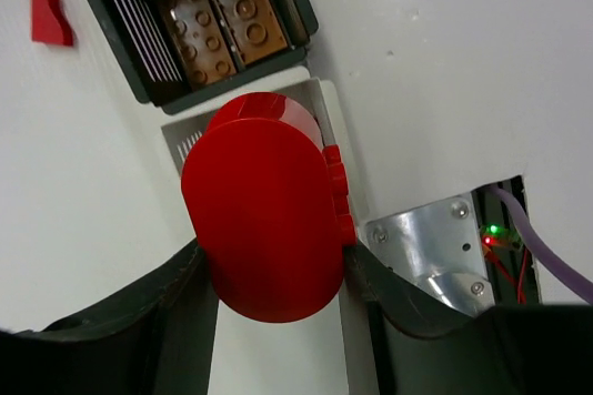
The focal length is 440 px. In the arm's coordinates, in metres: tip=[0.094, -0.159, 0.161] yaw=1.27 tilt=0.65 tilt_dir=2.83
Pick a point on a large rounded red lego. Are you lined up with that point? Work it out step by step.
Large rounded red lego: at (262, 216)
Spot straight below the gripper: (279, 243)
Gap right in the picture ≈ -0.003 m
Gap up in the picture ≈ 0.017 m
Picture right, in the arm's axes = (cos(yaw), sin(yaw)) = (cos(1.27), sin(1.27)) = (0.296, 0.955)
Picture up, in the arm's axes = (-sin(yaw), cos(yaw)) = (-0.955, 0.296)
Move = gap right * picture right + gap up * picture up = -0.003 * (0.296, 0.955) + 0.017 * (-0.955, 0.296) = (-0.017, 0.002) m
Target = tip + move = (0.094, -0.159) + (-0.017, 0.002) = (0.077, -0.157) m
Length of the move = sqrt((-0.017)^2 + 0.002^2) = 0.017 m
Lined up (within 0.02 m)? 0.017 < 0.02, so yes
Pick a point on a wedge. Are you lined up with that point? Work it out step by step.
Wedge: at (49, 17)
Spot straight below the gripper: (279, 243)
Gap right in the picture ≈ -0.143 m
Gap up in the picture ≈ 0.097 m
Picture right, in the arm's axes = (cos(yaw), sin(yaw)) = (cos(1.27), sin(1.27)) = (0.296, 0.955)
Picture up, in the arm's axes = (-sin(yaw), cos(yaw)) = (-0.955, 0.296)
Move = gap right * picture right + gap up * picture up = -0.143 * (0.296, 0.955) + 0.097 * (-0.955, 0.296) = (-0.135, -0.108) m
Target = tip + move = (0.094, -0.159) + (-0.135, -0.108) = (-0.041, -0.267) m
Length of the move = sqrt((-0.135)^2 + (-0.108)^2) = 0.173 m
Lined up (within 0.02 m)? 0.173 >= 0.02, so no
